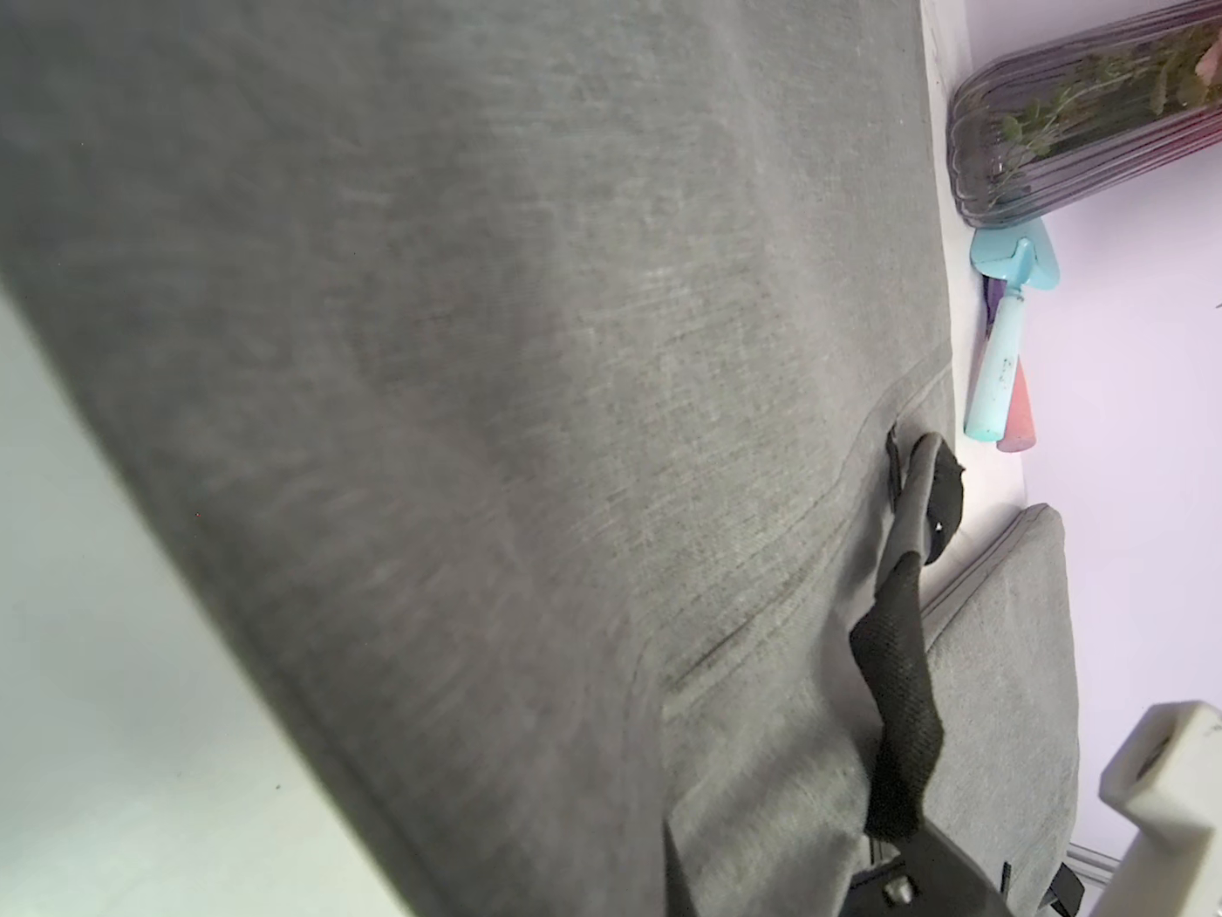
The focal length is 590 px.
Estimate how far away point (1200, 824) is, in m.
0.125
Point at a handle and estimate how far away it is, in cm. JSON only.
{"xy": [989, 401], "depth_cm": 44.7}
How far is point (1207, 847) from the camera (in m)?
0.124
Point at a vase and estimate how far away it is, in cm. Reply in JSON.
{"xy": [1076, 114], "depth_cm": 37.7}
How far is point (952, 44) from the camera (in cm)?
40.5
